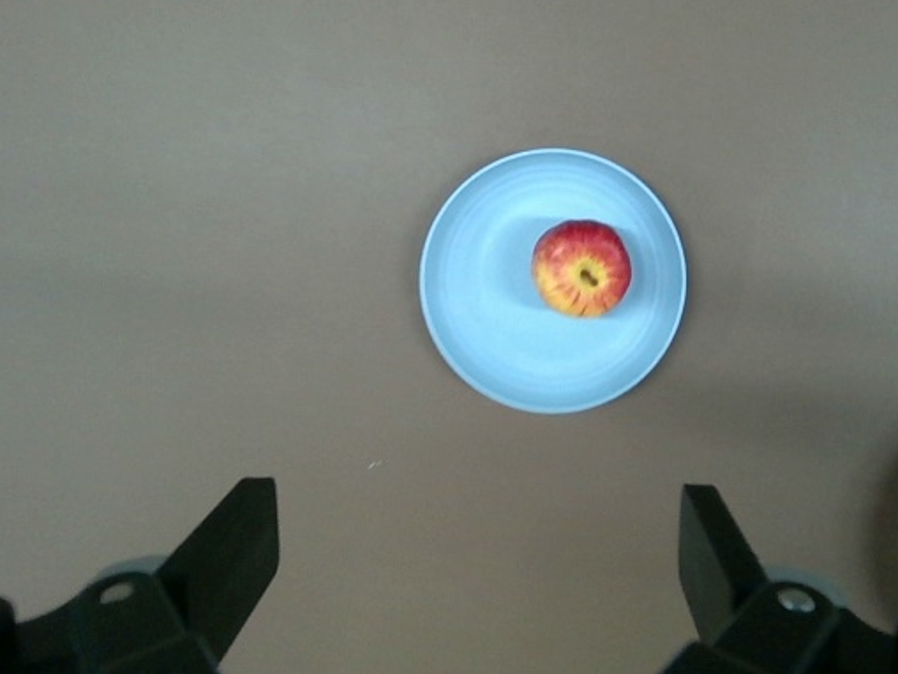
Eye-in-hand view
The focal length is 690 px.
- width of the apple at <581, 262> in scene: 67 mm
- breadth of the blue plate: 200 mm
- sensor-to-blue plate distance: 536 mm
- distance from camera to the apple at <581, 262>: 473 mm
